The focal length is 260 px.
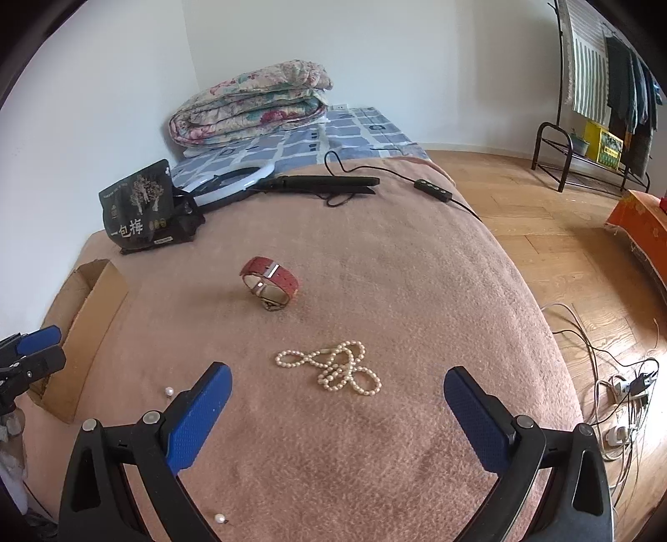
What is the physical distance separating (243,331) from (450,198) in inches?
14.20

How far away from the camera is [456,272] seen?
0.262 metres

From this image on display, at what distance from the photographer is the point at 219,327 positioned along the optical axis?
0.253 meters

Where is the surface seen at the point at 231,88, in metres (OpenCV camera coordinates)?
(-0.427, -0.831, 0.753)

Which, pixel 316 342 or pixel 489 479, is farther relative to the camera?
pixel 316 342

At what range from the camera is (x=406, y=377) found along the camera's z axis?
0.196 metres

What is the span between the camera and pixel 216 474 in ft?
0.496

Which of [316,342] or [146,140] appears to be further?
[146,140]

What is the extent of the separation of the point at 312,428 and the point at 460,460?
11.7 cm

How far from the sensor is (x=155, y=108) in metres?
0.733

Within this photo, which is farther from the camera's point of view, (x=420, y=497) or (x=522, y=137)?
(x=522, y=137)

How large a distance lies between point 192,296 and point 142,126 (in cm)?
102.0

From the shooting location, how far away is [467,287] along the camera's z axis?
0.247m

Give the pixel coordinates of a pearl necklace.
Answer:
[331,366]

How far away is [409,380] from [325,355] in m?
0.074

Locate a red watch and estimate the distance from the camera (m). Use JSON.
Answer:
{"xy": [271, 281], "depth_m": 0.225}

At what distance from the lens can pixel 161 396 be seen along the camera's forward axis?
0.200m

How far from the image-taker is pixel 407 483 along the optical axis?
0.450 feet

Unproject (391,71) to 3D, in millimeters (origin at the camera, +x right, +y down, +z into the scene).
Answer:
(328, -1268, 1069)
